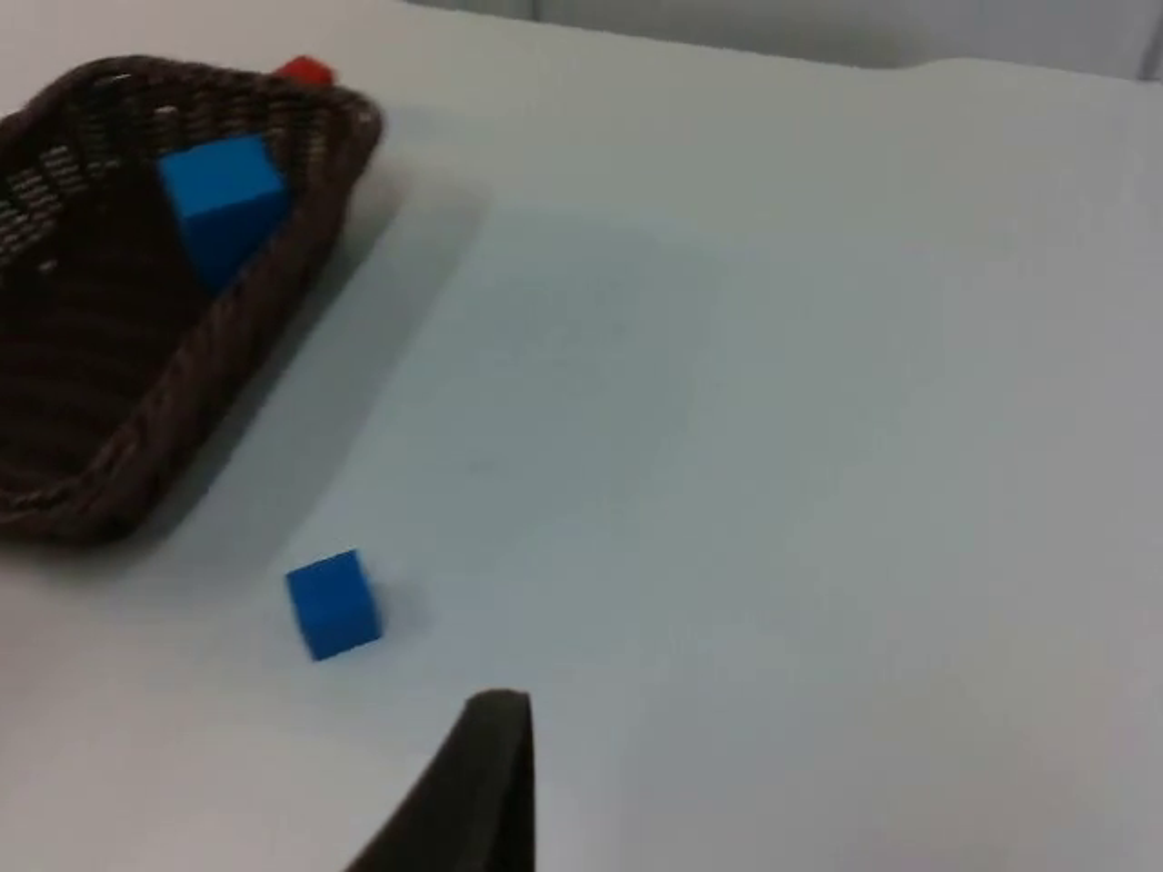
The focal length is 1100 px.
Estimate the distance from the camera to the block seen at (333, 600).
It's roughly 42.5 cm from the lens.
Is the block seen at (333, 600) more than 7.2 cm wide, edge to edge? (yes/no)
No.
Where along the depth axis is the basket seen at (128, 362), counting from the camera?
Roughly 54.9 cm.
